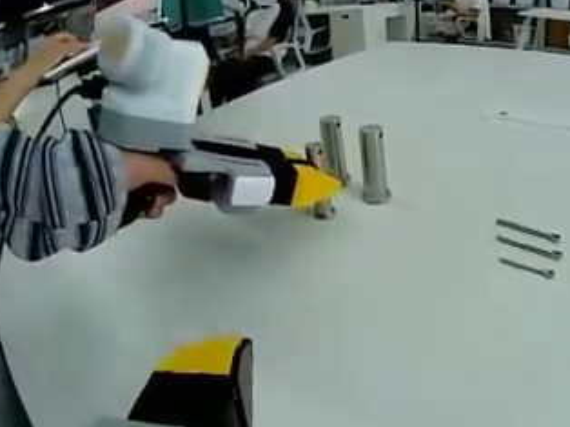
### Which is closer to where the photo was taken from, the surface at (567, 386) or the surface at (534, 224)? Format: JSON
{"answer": "surface at (567, 386)"}

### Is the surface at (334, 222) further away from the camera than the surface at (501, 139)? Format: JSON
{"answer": false}

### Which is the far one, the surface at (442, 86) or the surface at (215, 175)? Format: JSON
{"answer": "surface at (442, 86)"}

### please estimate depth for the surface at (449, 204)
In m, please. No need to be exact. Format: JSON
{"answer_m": 0.29}

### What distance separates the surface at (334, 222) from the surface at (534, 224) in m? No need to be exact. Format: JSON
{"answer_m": 0.16}

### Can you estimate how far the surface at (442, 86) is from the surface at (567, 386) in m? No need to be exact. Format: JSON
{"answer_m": 0.57}

